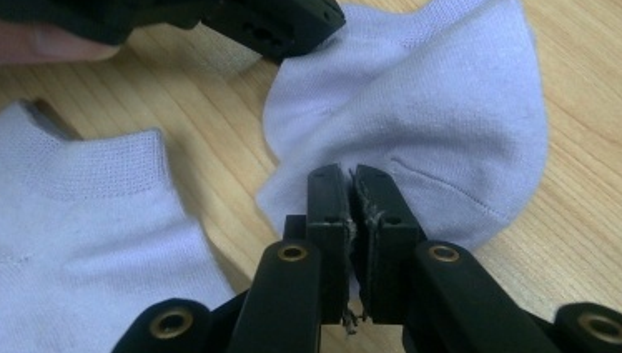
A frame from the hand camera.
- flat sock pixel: column 67, row 232
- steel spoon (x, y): steel spoon not visible
